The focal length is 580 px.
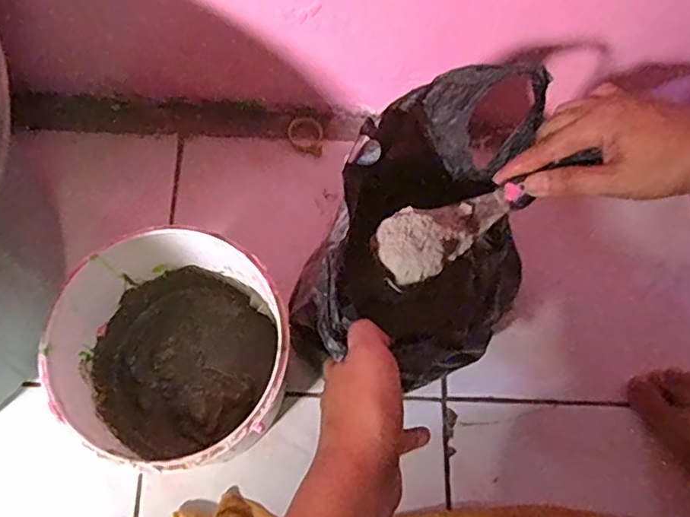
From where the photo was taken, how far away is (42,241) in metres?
0.598

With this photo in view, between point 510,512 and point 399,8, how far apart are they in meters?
0.495

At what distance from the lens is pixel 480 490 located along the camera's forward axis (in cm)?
58.6

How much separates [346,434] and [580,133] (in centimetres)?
26.6

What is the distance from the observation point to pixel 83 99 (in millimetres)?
682

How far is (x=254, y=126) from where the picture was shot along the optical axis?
68.9 centimetres

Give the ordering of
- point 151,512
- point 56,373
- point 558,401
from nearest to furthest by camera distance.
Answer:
point 56,373, point 151,512, point 558,401

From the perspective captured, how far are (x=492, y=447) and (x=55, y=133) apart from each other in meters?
0.598

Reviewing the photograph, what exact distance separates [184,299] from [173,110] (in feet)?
0.797

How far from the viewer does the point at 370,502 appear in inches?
11.61

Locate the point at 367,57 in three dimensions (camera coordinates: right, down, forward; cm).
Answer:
(2.3, -21.1, 61.4)

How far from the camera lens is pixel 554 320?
25.42 inches

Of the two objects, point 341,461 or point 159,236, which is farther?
point 159,236

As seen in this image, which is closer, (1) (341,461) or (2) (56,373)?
(1) (341,461)

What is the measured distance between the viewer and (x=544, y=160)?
1.443 feet

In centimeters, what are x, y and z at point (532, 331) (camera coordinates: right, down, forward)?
(19.9, 7.8, 63.8)

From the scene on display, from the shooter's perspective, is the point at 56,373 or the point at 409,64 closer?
the point at 56,373

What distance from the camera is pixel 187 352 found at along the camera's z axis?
1.893 feet

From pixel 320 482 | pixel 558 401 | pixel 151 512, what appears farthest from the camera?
pixel 558 401

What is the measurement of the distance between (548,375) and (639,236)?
0.188 metres

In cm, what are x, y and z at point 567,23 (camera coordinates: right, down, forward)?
(21.1, -22.3, 57.1)

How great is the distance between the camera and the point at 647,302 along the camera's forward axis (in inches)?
25.96

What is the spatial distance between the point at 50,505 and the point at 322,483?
38.1 cm
